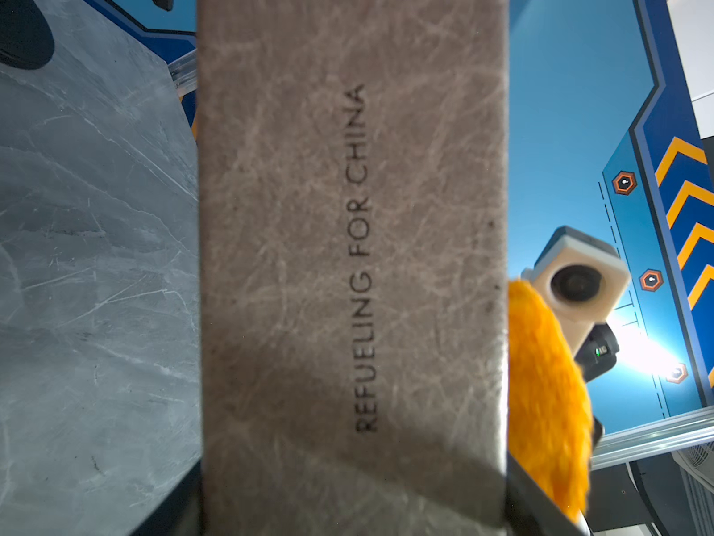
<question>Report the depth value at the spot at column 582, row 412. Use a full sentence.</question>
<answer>The distance from the camera to the spot at column 582, row 412 comes out to 104 mm.</answer>
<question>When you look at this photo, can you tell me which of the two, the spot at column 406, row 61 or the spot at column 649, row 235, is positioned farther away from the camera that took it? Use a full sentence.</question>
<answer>Between the spot at column 406, row 61 and the spot at column 649, row 235, the one lying at greater depth is the spot at column 649, row 235.</answer>
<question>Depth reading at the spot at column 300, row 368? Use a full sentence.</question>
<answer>The estimated depth of the spot at column 300, row 368 from the camera is 65 mm.</answer>
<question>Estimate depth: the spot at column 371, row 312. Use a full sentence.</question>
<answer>The spot at column 371, row 312 lies at roughly 64 mm from the camera.</answer>
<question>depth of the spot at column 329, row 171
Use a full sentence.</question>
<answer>The spot at column 329, row 171 sits 61 mm from the camera.</answer>
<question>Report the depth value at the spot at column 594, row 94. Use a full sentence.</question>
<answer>From where the picture was taken, the spot at column 594, row 94 is about 572 mm away.</answer>
